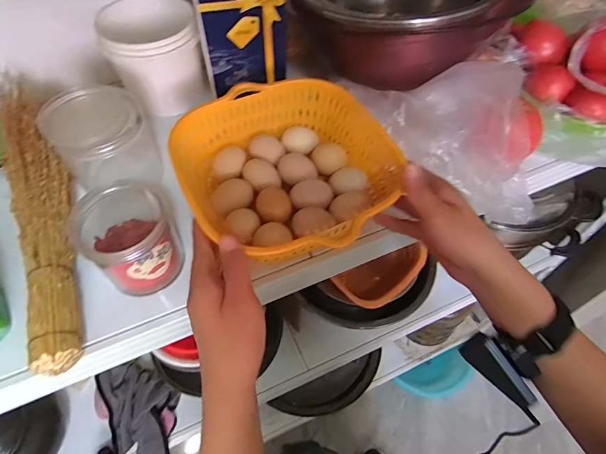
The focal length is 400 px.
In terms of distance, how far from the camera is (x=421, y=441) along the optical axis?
133.6 centimetres

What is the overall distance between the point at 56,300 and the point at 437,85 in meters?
0.462

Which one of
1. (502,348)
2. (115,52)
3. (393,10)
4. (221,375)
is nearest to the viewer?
(221,375)

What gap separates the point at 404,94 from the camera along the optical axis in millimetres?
476

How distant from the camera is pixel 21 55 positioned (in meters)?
0.655

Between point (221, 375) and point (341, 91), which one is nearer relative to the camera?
point (221, 375)

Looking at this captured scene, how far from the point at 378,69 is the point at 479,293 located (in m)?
0.286

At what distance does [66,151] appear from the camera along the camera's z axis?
405 millimetres

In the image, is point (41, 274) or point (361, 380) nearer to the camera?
point (41, 274)

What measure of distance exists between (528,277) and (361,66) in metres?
0.304

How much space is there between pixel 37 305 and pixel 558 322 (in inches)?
18.74

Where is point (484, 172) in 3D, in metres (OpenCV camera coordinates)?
(0.197, -0.059, 0.431)

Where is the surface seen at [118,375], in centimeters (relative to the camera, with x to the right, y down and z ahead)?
(-34.7, 27.8, 74.2)

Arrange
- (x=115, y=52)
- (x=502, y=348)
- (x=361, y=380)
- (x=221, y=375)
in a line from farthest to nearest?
(x=361, y=380), (x=115, y=52), (x=502, y=348), (x=221, y=375)

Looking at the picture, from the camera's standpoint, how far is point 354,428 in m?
1.360

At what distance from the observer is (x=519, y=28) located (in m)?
0.562

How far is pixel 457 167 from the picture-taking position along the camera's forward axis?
1.478ft

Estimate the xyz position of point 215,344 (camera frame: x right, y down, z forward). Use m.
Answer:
(-0.070, 0.094, 0.316)

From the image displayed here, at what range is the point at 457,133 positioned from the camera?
1.404 feet

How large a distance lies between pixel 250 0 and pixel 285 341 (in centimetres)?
63.7

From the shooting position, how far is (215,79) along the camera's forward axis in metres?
0.525

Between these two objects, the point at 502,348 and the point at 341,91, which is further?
the point at 341,91

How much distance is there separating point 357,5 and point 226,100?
0.885ft
